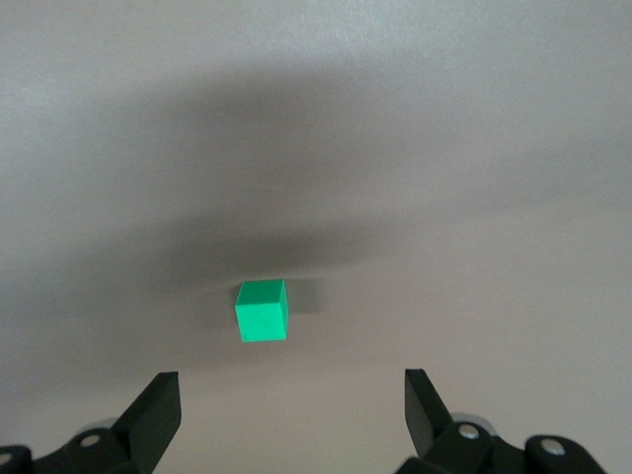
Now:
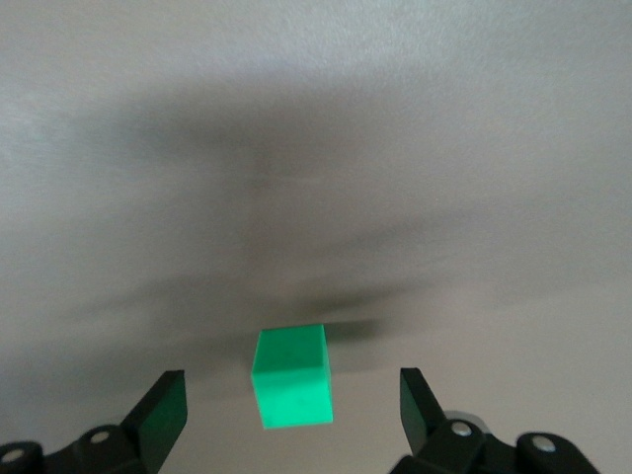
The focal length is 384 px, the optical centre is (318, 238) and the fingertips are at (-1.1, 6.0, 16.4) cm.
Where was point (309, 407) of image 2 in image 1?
[270, 328]
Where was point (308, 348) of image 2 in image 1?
[271, 292]
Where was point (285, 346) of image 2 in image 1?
[258, 290]
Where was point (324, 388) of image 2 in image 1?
[280, 316]
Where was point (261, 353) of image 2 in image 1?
[241, 294]
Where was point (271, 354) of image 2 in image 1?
[247, 295]
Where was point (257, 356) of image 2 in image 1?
[239, 297]
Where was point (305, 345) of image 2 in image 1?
[270, 290]
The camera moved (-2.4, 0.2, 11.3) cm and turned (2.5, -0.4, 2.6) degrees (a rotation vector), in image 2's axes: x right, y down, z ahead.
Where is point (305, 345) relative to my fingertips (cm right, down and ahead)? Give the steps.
Same point in image 1: (270, 290)
Lens distortion: small
With the camera's turn undone = (270, 290) rotated by (-2.5, 0.4, -2.6) degrees = (275, 309)
Shift in y = 309 - 345 = -36 px
Pixels from centre = 309 - 238 = 71 px
Depth = (focal length * move down - pixels from centre * move ahead) / shift = (384 * 0.2 - 71 * 11.3) / (-36) = (76.8 - 802.3) / (-36) = -725.5 / (-36) = 20.2 cm
Right of the camera = (x - centre x) * depth / focal length = (305 - 318) * 20.2 / 384 = -0.7 cm
Down from the camera = (y - centre y) * depth / focal length = (345 - 238) * 20.2 / 384 = 5.6 cm
Offset = (right, down, depth) - fingertips = (-0.7, 5.6, 20.2) - (-1.1, 6.0, 16.4) = (0.4, -0.4, 3.8) cm
Between the fingers? no
